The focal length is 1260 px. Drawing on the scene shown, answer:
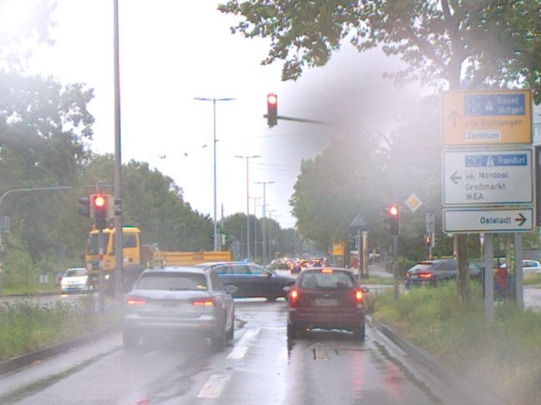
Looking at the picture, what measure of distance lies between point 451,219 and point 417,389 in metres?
3.54

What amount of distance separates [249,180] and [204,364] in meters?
5.91

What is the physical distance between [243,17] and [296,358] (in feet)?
24.5

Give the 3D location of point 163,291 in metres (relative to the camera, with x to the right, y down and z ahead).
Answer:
(-1.90, 1.51, 22.41)

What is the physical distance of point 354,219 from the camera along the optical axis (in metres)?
27.0

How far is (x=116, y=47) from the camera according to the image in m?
35.5

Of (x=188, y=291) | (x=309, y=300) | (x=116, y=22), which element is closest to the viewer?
(x=188, y=291)

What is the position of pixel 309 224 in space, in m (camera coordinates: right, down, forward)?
(0.85, 0.45, 26.96)

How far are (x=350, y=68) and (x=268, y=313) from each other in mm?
5280

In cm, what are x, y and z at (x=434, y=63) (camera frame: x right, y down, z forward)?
(406, -330, 3110)

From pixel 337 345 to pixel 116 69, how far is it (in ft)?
40.2

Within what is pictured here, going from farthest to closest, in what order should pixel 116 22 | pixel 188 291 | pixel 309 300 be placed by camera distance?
pixel 116 22, pixel 309 300, pixel 188 291

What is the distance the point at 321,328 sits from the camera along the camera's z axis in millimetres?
26913

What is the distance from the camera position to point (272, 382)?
26827 millimetres

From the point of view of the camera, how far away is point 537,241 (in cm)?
2652

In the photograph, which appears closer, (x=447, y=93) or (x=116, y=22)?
(x=447, y=93)

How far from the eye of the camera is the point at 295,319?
26.6m

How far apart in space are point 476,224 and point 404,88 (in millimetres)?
3173

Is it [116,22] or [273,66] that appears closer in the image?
[273,66]

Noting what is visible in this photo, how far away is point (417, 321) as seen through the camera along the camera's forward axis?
27065mm

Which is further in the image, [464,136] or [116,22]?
[116,22]

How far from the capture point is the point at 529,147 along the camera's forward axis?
26601 millimetres

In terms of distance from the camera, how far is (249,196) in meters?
27.1
